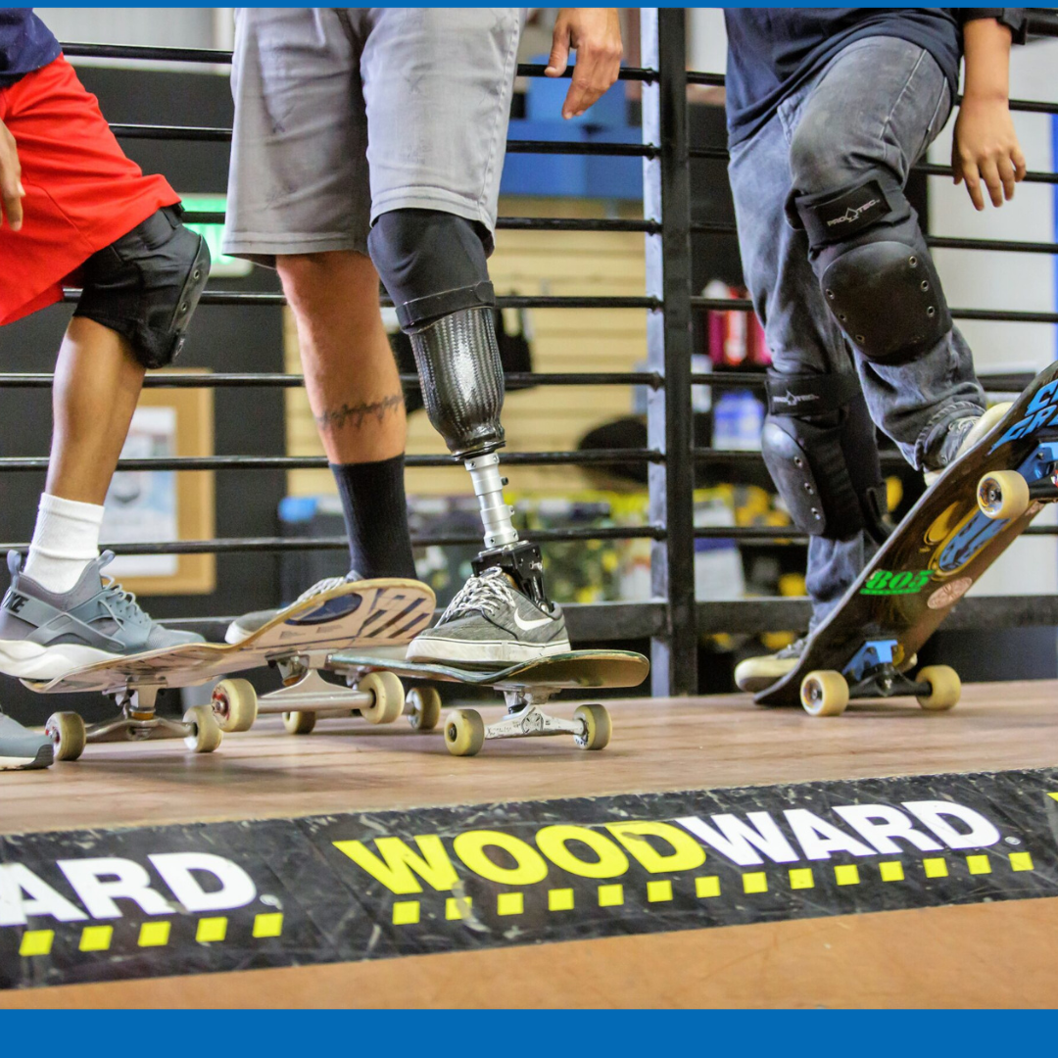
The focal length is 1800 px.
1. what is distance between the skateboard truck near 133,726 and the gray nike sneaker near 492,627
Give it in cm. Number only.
48
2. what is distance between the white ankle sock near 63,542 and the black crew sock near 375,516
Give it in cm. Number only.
41
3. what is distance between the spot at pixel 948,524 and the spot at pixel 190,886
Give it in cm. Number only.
116
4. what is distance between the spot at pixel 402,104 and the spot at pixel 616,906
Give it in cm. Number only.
95
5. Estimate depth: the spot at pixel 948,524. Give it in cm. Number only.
229
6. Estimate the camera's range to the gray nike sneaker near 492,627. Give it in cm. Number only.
199
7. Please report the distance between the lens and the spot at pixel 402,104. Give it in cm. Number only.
202
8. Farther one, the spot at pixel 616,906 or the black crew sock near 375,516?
black crew sock near 375,516
